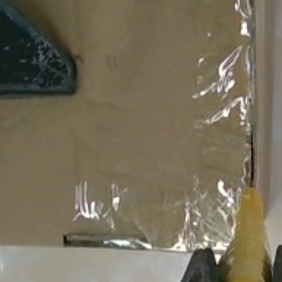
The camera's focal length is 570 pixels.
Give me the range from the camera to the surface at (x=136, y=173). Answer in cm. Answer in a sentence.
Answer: The surface at (x=136, y=173) has a depth from the camera of 19.8 cm.
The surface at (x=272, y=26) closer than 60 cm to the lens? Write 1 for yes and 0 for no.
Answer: 1
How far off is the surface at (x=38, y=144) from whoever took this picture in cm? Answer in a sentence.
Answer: From where the picture was taken, the surface at (x=38, y=144) is about 20.5 cm away.
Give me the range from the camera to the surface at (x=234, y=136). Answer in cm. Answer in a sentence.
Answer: In this image, the depth of the surface at (x=234, y=136) is roughly 18.8 cm.
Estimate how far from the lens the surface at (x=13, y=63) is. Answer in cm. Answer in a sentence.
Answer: From the lens, the surface at (x=13, y=63) is about 19.1 cm away.
